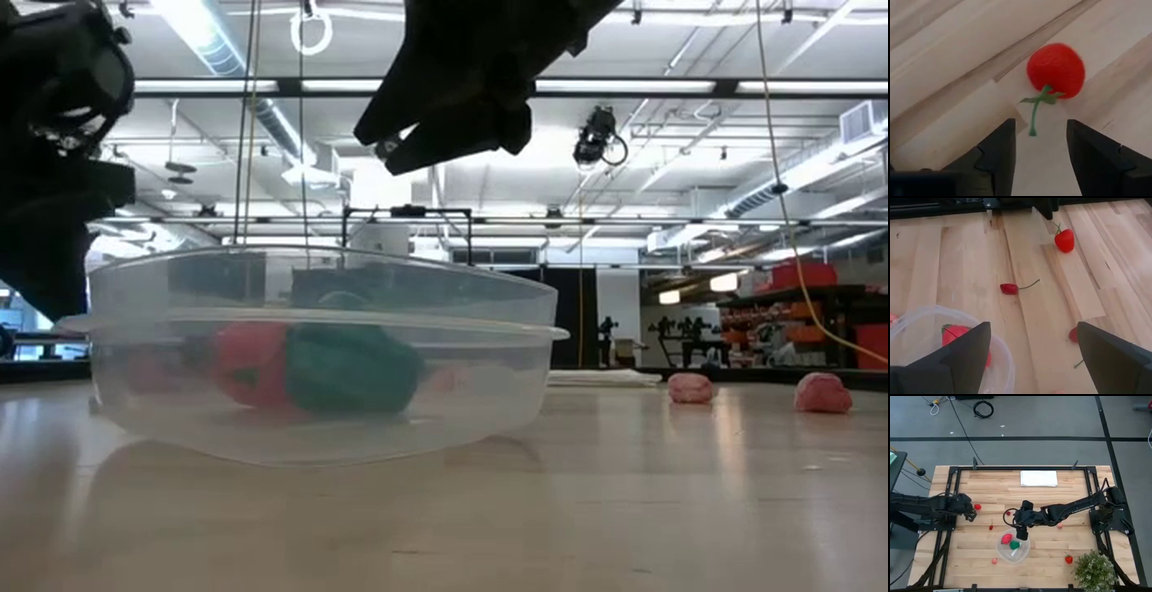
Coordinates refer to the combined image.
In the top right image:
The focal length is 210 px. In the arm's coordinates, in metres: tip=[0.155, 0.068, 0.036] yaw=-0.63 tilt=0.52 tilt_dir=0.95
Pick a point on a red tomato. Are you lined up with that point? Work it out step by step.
Red tomato: at (1056, 70)
Going straight down, the gripper lands at: (1036, 131)
Gap right in the picture ~ 0.012 m
Gap up in the picture ~ 0.038 m
Picture right, in the arm's axes = (cos(yaw), sin(yaw)) = (cos(-0.63), sin(-0.63)) = (0.808, -0.589)
Picture up, in the arm's axes = (-sin(yaw), cos(yaw)) = (0.589, 0.808)
Move = gap right * picture right + gap up * picture up = 0.012 * (0.808, -0.589) + 0.038 * (0.589, 0.808) = (0.032, 0.024) m
Target = tip + move = (0.155, 0.068) + (0.032, 0.024) = (0.187, 0.092) m
Length of the move = sqrt(0.032**2 + 0.024**2) = 0.040 m
Lined up (within 0.02 m)? 0.040 >= 0.02, so no
